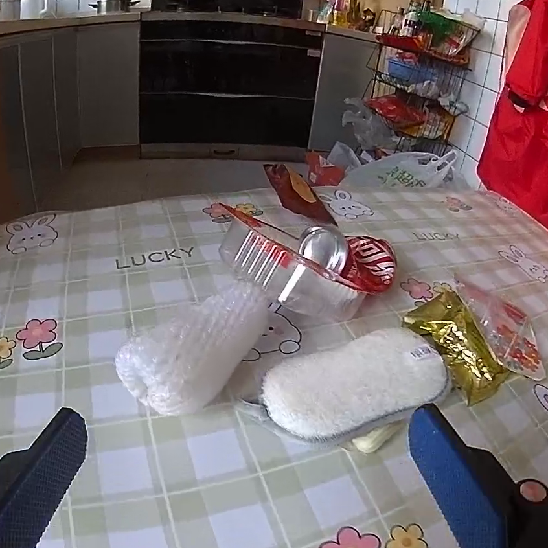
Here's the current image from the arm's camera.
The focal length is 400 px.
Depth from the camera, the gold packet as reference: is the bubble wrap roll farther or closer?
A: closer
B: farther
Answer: A
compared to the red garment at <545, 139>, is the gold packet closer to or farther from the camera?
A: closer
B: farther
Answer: A
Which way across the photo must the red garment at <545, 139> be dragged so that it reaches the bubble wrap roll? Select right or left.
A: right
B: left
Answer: B
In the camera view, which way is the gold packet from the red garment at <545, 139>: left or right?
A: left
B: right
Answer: A
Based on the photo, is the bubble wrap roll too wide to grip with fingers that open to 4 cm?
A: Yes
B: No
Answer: A
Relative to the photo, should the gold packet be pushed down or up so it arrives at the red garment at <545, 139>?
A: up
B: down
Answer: A
